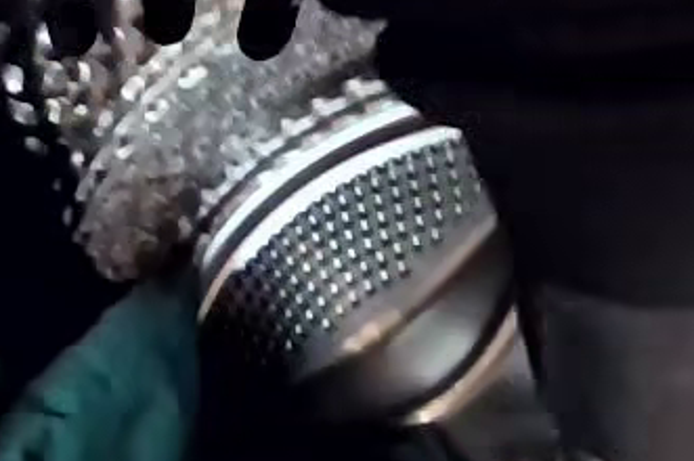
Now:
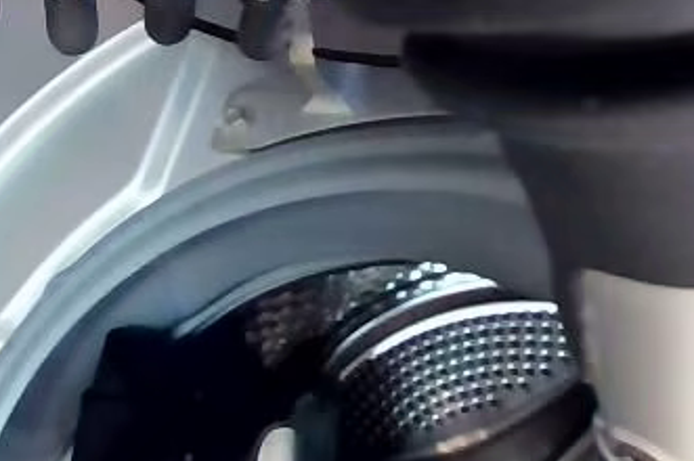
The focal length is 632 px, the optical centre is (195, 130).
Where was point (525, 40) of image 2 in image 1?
on the gripper
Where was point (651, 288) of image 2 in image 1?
on the gripper
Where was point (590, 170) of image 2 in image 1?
on the gripper
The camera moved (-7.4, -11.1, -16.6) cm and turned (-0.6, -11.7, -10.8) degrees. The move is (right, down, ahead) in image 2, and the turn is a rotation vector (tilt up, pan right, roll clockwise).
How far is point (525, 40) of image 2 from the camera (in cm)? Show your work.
Same point in image 1: it moves with the camera, so can't triangulate
Depth ≈ 6.3 cm
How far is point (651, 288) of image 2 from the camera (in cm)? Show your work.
Same point in image 1: it moves with the camera, so can't triangulate
Depth ≈ 6.7 cm
